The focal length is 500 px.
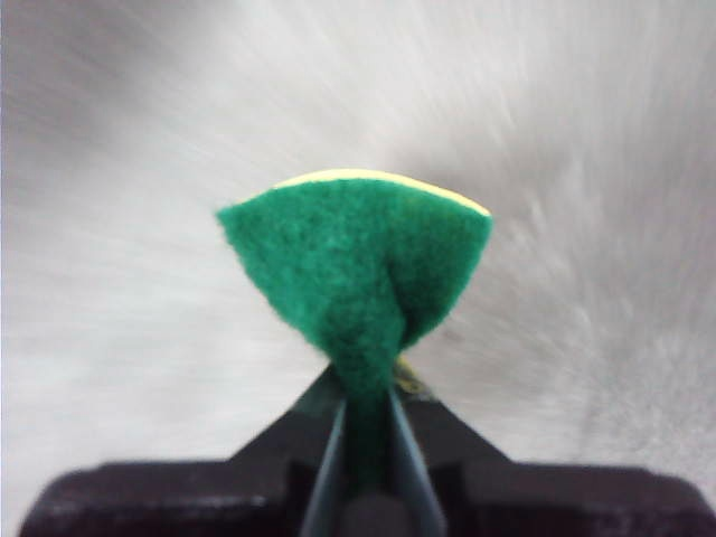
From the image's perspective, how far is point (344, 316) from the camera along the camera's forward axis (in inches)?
4.06

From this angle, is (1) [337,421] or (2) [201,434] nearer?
(1) [337,421]

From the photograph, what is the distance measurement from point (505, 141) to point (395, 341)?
11.8cm

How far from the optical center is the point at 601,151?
0.19 m

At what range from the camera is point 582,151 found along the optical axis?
19.3 cm

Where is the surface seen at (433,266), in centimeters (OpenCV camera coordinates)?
(1.5, 0.0, 11.4)

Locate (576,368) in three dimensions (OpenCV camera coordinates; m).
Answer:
(0.078, 0.038, 0.188)

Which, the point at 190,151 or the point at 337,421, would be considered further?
the point at 190,151

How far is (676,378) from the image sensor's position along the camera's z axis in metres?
0.18

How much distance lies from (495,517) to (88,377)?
192 millimetres

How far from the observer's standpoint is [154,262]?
0.20 metres

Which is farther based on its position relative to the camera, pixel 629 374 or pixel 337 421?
pixel 629 374

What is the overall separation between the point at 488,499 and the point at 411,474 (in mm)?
27

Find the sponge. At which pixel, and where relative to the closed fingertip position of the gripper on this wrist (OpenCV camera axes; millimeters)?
(358, 257), offset (-2, -28, -29)

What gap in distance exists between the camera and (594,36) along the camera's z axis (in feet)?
0.64

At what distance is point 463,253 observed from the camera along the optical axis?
12.2 centimetres

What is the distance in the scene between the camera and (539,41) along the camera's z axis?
19.6 centimetres
